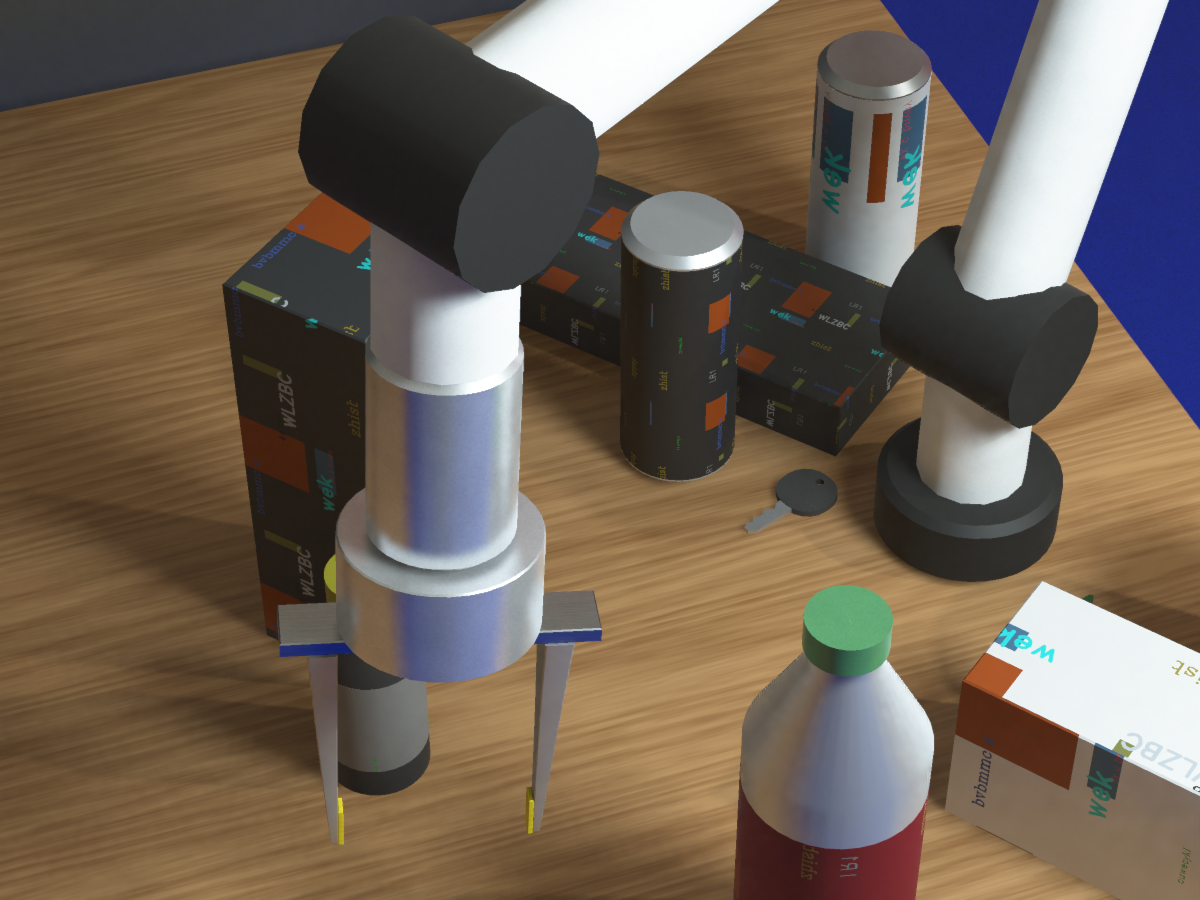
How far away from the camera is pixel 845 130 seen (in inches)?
49.95

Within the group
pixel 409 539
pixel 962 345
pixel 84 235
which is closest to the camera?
pixel 409 539

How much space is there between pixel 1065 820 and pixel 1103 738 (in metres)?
0.051

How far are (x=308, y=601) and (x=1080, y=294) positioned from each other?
13.66 inches

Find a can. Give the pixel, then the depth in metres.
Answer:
(867,153), 1.273 metres

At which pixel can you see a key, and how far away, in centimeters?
[798,498], 124.4 centimeters

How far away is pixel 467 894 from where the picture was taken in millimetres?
1086

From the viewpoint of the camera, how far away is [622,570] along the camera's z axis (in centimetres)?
121.5

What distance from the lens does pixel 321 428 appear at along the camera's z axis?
1072 mm

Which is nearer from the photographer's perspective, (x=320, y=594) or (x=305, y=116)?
(x=305, y=116)

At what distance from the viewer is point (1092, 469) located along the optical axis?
126.2 centimetres

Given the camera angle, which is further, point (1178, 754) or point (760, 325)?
point (760, 325)

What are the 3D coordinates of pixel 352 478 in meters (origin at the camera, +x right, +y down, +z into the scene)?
(-0.098, 0.011, 1.082)

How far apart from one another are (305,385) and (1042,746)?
0.318 metres

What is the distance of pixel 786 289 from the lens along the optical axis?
1.307 metres

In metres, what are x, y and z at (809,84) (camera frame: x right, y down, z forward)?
(0.113, -0.198, 1.480)

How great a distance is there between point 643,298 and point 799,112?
0.314m

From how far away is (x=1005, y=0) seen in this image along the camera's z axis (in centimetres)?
291.5

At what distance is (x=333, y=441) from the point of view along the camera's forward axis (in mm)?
1074
